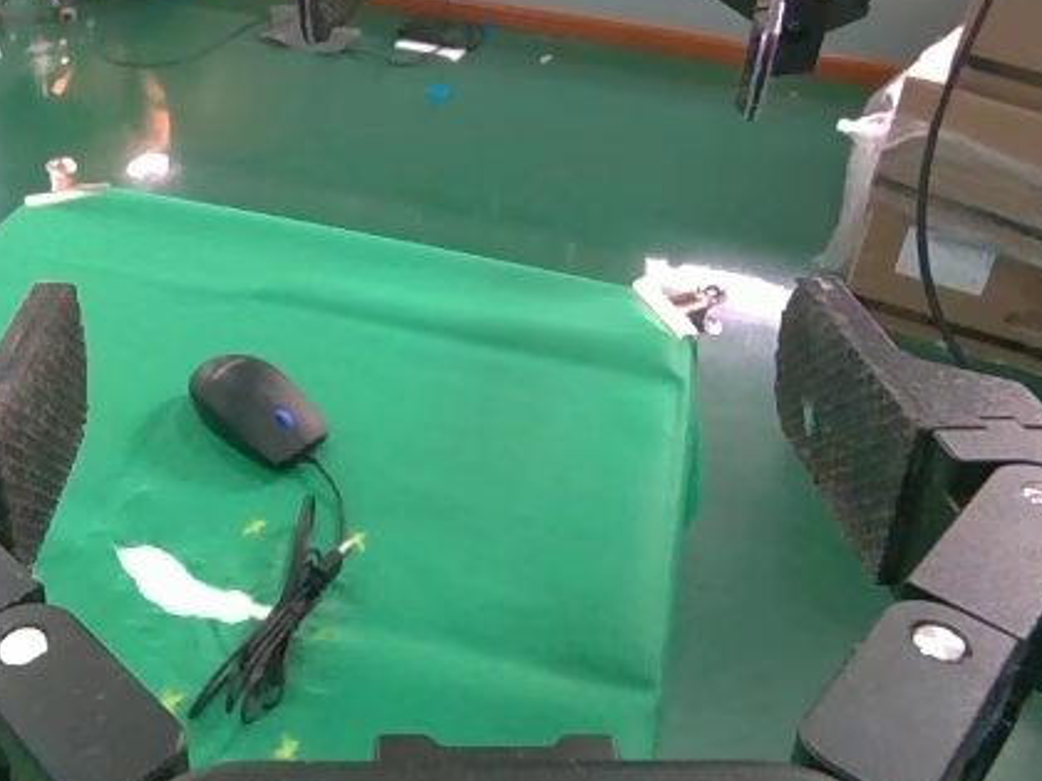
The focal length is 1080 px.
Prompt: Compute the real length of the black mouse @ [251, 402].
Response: 9.5 cm

